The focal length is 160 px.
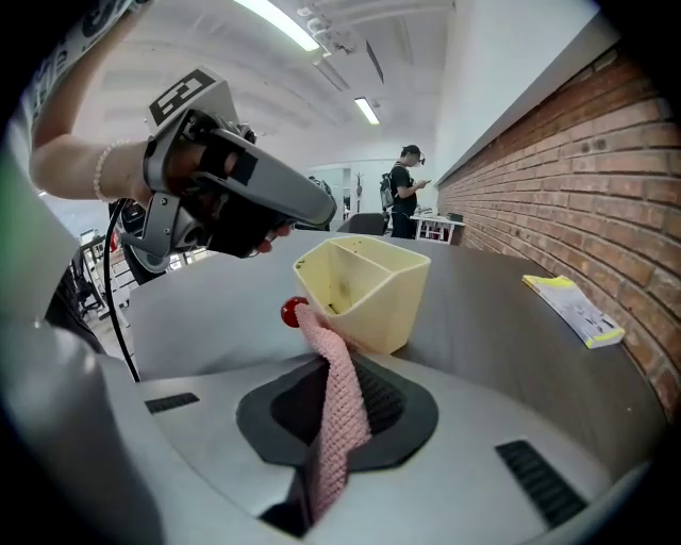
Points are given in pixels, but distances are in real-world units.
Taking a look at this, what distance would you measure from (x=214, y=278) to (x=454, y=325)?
52.5 centimetres

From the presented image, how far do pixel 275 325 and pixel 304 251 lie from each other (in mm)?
348

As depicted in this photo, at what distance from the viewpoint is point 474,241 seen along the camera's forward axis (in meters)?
1.190

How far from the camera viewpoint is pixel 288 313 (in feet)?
0.476

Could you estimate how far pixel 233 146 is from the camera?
0.078m

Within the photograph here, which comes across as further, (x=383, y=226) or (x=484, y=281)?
(x=383, y=226)

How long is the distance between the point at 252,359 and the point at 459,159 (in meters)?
2.194

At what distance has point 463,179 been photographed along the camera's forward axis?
153.5cm

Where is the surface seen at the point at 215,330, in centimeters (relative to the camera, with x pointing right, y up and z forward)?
(-18.9, -9.1, 19.3)

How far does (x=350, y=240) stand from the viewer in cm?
22.3

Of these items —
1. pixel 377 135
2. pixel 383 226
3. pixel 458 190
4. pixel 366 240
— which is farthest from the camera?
pixel 377 135

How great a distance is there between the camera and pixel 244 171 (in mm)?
85

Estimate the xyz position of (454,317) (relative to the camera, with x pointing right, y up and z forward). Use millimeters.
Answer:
(173, -74, 210)

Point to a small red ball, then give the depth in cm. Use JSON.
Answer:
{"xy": [289, 312], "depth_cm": 14.5}

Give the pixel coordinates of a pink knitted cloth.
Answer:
(339,420)

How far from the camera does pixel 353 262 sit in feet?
0.577

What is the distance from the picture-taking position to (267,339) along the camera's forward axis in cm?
18.8

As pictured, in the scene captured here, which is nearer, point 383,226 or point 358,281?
point 358,281

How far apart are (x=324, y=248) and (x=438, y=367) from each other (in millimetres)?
197
